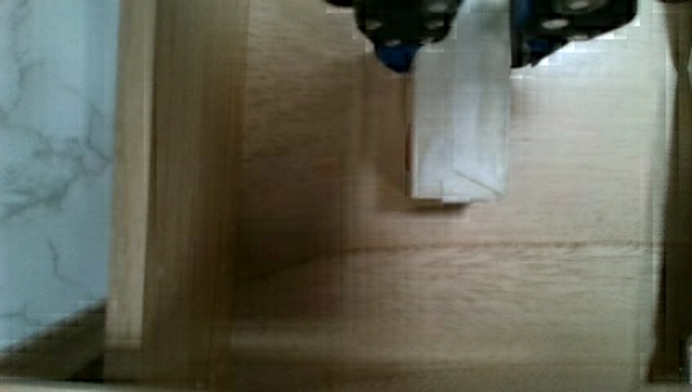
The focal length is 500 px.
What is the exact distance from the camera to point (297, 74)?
0.194m

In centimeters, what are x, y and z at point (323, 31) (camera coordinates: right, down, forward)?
(-1.1, -6.1, 19.3)

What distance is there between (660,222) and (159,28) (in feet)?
0.614

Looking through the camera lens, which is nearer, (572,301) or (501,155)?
(501,155)

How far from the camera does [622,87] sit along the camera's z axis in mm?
193

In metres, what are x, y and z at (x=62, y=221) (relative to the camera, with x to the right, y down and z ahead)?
(-0.132, 0.014, 0.229)

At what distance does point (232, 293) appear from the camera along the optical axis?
0.636 feet

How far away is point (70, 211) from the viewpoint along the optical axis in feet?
0.751

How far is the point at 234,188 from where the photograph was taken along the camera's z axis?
0.186m

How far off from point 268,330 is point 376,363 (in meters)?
0.044

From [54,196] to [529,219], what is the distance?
206mm

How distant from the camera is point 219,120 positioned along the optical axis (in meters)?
0.163

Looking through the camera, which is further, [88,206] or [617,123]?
[88,206]

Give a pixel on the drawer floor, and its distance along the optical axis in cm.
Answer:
(490,294), 19.7 cm

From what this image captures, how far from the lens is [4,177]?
0.229 meters

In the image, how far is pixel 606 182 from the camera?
19.4cm

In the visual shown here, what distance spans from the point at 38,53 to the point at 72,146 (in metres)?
0.044

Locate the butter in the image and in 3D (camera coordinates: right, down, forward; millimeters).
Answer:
(456,126), at (33, -21, 162)

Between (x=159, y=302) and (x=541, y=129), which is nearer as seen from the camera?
(x=159, y=302)
